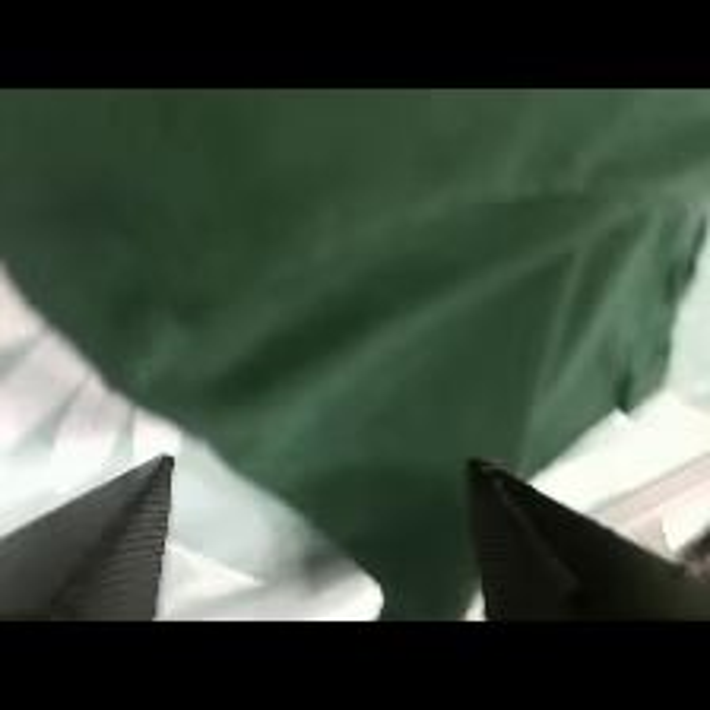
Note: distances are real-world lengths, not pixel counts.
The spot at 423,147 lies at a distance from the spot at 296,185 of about 0.03 metres.
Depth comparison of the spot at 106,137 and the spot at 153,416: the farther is the spot at 153,416.
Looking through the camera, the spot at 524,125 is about 0.19 metres away.
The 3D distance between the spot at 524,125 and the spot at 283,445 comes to 0.10 metres.
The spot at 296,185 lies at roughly 0.16 metres from the camera.
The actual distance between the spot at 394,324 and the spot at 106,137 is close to 0.10 metres.
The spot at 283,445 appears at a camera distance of 0.21 metres.
